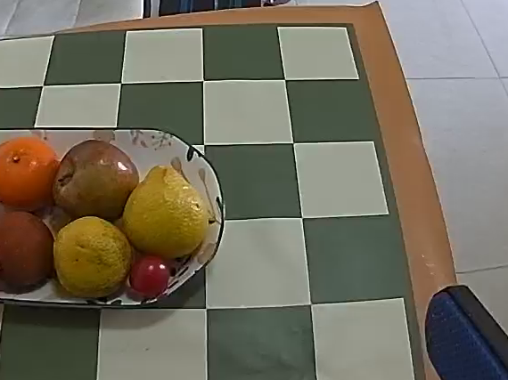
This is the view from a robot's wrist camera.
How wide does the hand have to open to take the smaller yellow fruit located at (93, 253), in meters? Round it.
That'd be about 0.05 m.
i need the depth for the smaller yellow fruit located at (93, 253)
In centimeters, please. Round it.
Approximately 36 cm.
